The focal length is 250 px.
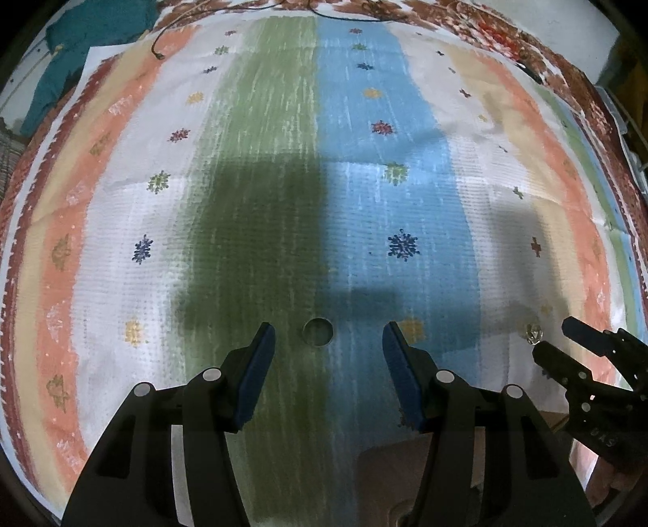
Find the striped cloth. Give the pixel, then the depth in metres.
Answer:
(263, 162), 0.175 metres

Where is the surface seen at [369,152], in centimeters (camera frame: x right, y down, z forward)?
(3.4, -9.4, 18.6)

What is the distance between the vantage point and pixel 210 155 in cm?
17.3

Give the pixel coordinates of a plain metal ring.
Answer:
[318,333]

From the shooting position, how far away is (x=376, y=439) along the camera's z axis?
0.433ft

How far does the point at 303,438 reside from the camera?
0.125m

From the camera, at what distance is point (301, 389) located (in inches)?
5.31

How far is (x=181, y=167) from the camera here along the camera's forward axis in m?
0.167

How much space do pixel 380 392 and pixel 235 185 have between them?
173 mm

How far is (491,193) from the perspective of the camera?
18.5 centimetres

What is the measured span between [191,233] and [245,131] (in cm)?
10.1

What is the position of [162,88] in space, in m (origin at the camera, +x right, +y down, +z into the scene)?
(-0.206, -0.223, 0.196)

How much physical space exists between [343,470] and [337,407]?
0.048 m

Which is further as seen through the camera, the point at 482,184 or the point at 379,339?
the point at 482,184

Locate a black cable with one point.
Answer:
(159, 56)

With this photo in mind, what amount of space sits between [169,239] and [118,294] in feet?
0.197

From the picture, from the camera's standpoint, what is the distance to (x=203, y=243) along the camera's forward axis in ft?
0.496

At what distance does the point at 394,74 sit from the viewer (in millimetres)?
227

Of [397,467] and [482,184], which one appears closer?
[397,467]
